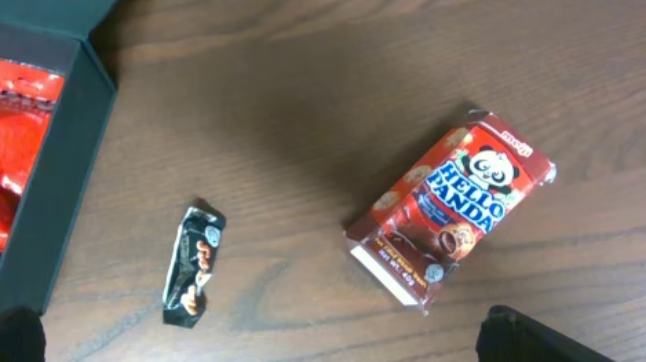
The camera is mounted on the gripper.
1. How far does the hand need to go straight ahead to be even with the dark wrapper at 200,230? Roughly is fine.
It's 20 cm.
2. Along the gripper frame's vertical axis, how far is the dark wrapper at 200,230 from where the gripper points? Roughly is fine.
Shift 9 cm down.
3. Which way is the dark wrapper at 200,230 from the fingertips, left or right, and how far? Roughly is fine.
Maybe 4 cm left.
